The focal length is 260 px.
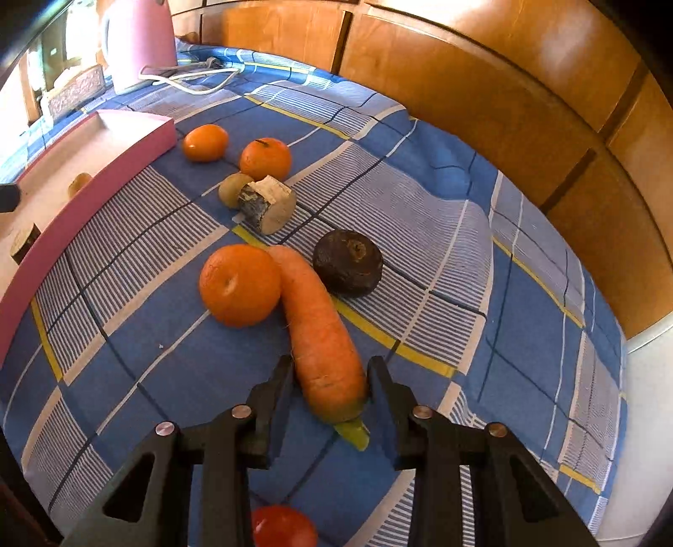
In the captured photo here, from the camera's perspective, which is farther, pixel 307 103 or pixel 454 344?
pixel 307 103

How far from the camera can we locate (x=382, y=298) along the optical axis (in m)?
0.158

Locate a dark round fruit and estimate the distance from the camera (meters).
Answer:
(348, 263), 0.142 meters

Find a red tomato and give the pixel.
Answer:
[284, 526]

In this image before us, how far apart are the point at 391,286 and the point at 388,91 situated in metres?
0.327

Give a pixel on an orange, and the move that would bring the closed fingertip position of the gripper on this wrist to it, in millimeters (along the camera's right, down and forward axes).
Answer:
(240, 285), offset (-41, -40, -19)

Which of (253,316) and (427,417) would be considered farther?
(253,316)

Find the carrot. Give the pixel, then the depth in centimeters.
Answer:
[320,328], 11.5 centimeters

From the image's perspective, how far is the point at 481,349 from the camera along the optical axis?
152 mm

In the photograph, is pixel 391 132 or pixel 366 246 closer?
pixel 366 246

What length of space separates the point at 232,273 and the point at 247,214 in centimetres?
5.6

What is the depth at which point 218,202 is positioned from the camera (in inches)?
6.63

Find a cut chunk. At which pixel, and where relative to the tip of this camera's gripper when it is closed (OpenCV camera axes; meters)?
[267, 204], offset (-0.037, -0.088, 0.010)

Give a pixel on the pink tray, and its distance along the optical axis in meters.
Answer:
[139, 139], 0.141 meters

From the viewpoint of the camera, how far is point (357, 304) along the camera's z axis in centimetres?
15.3

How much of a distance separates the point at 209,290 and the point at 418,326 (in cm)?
11.8

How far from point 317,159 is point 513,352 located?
9.09 inches

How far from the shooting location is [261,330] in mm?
133

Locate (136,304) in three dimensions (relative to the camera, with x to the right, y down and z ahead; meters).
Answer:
(-0.113, 0.006, 0.120)

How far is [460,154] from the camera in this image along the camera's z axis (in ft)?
0.820

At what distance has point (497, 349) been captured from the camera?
0.520 feet

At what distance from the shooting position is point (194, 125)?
0.683 ft

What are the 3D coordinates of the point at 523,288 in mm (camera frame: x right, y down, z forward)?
(179, -5, 192)
